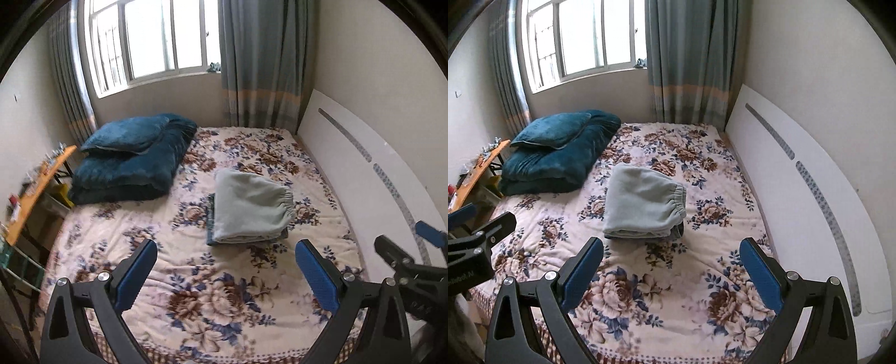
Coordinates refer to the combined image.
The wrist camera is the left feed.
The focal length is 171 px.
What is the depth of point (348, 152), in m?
0.83
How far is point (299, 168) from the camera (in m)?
1.08
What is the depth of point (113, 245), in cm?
70.1
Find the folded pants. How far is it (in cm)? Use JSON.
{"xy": [249, 207], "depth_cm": 59.0}
